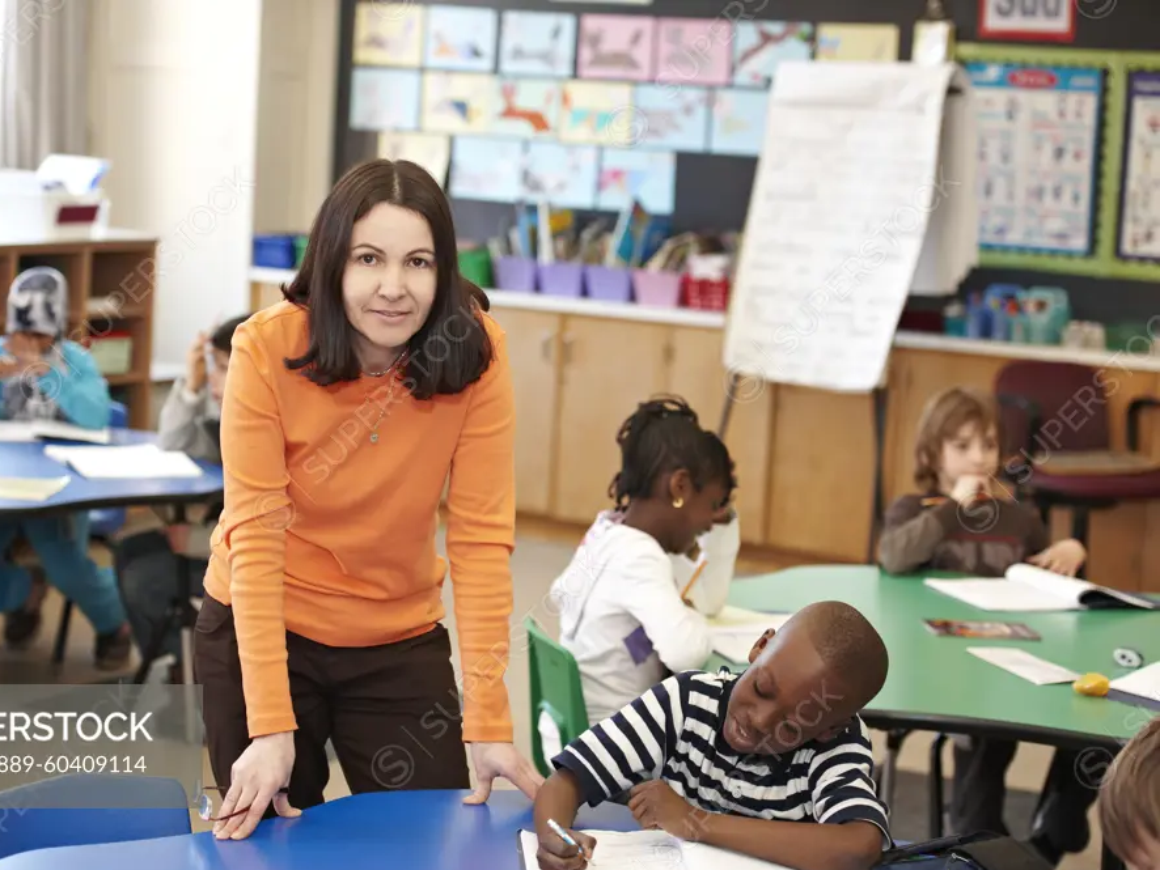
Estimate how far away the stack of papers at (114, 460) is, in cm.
398.4
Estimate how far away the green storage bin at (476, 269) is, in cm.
650.0
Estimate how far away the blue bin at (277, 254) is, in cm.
673.0
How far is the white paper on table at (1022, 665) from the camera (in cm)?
273.6
